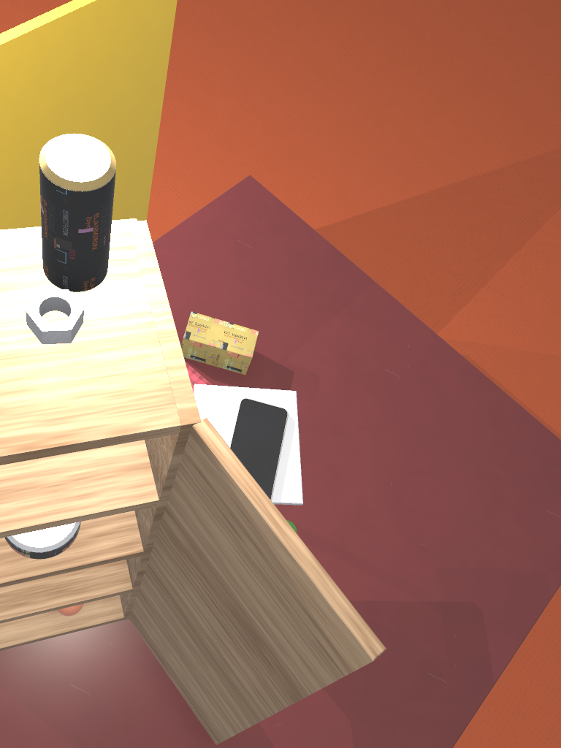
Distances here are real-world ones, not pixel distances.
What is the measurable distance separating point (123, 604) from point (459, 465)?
664mm

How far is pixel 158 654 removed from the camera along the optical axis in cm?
119.0

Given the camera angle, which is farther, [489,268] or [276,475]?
[489,268]

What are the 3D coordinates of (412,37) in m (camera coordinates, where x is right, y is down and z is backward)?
(0.545, -1.391, -3.359)

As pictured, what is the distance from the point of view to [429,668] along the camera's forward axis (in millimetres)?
1313

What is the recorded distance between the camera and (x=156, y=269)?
2.312ft

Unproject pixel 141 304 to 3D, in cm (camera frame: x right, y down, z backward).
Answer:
(-11.7, -5.9, -68.5)

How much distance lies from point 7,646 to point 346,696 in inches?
20.30

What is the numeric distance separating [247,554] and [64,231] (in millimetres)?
301

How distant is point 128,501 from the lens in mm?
779

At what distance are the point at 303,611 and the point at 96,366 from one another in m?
0.255

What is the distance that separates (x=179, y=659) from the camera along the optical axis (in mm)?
1099

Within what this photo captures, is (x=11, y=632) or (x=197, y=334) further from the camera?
(x=197, y=334)

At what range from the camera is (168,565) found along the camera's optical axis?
2.973ft

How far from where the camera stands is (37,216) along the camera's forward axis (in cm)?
173.3

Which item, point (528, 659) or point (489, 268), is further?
point (489, 268)

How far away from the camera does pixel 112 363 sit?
65.2 centimetres

